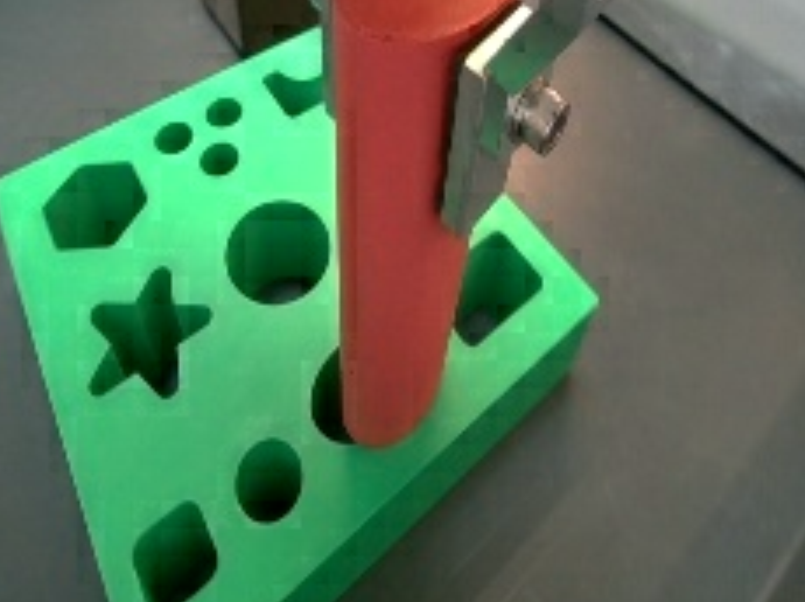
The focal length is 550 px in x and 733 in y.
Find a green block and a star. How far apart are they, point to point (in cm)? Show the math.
Green block: at (176, 264), depth ~ 27.2 cm
Star: at (145, 337), depth ~ 27.4 cm
Gap across the image ~ 3.2 cm
Depth gap = 27.4 - 27.2 = 0.2 cm
Distance = sqrt(gap across the image**2 + depth gap**2) = sqrt(3.2**2 + 0.2**2) = 3.2 cm
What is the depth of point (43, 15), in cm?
46.5
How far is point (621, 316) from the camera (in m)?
0.329
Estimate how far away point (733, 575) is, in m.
0.256
